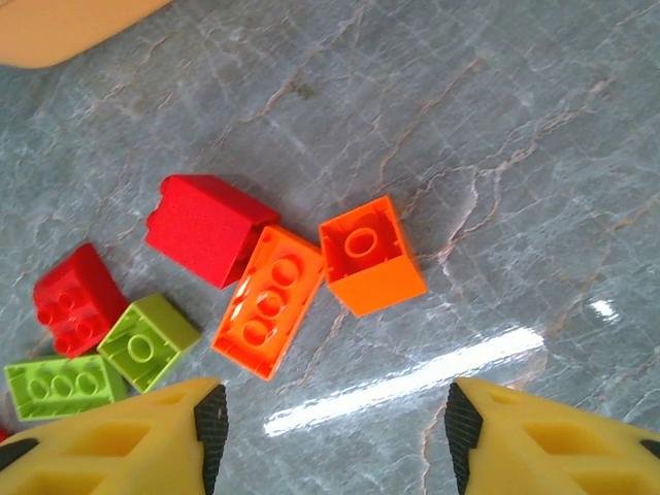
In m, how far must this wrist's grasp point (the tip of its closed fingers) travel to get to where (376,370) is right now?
0.095

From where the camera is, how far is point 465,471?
0.266 feet

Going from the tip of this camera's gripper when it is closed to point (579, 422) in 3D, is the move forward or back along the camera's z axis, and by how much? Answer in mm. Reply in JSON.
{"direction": "back", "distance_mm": 25}

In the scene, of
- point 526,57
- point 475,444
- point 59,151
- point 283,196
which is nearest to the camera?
point 475,444

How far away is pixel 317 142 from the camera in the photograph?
0.568ft

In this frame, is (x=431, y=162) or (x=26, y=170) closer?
(x=431, y=162)

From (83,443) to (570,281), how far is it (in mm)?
166

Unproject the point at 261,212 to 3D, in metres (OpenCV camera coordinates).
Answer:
(-0.030, -0.013, 0.167)

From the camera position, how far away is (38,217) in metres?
0.210

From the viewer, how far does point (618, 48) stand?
0.144 m

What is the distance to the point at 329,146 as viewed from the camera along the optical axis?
172 mm

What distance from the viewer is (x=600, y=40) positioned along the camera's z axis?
145 millimetres

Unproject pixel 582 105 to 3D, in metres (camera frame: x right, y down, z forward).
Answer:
(0.093, -0.052, 0.150)

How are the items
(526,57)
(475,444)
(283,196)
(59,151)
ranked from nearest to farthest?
(475,444)
(526,57)
(283,196)
(59,151)

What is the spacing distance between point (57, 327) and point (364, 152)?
0.555 feet

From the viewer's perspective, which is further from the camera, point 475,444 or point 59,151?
point 59,151

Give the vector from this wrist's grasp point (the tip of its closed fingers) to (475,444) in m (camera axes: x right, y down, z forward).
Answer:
(0.027, 0.003, -0.017)

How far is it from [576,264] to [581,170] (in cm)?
3.7

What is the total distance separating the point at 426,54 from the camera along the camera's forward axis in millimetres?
158

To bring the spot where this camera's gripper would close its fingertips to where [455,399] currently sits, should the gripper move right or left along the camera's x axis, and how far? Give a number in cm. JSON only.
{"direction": "right", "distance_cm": 2.6}

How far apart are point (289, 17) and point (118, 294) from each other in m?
0.155

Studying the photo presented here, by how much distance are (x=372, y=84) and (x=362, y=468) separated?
6.93 inches

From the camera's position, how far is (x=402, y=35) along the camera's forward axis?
0.159m

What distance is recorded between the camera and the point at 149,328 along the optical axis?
0.613 feet

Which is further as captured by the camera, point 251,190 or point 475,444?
point 251,190

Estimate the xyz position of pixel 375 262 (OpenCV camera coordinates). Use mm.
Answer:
(16, 7, 153)
